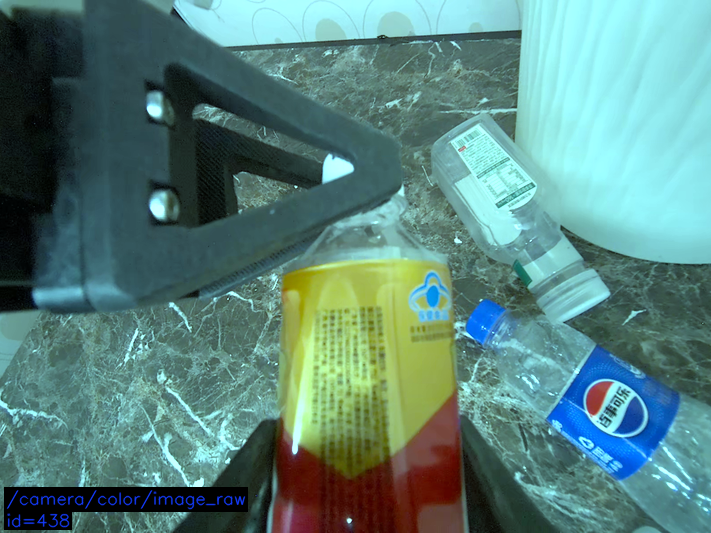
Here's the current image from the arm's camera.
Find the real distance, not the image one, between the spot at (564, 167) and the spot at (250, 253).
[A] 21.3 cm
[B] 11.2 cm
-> [A] 21.3 cm
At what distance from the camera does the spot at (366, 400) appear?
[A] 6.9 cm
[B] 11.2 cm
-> [A] 6.9 cm
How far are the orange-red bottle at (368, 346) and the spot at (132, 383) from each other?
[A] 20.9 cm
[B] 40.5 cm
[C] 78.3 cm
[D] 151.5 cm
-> [B] 40.5 cm
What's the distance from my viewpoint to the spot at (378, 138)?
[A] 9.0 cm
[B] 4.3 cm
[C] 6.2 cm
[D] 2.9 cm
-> [A] 9.0 cm
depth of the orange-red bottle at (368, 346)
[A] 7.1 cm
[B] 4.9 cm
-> [A] 7.1 cm
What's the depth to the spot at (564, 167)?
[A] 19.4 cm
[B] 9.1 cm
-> [A] 19.4 cm
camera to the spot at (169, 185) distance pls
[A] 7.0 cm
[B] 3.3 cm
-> [A] 7.0 cm
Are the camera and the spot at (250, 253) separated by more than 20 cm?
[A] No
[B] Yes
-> [A] No
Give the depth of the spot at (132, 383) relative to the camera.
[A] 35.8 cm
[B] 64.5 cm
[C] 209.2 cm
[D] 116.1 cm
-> [A] 35.8 cm
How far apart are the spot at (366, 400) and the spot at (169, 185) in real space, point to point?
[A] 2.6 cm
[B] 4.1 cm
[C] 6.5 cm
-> [C] 6.5 cm
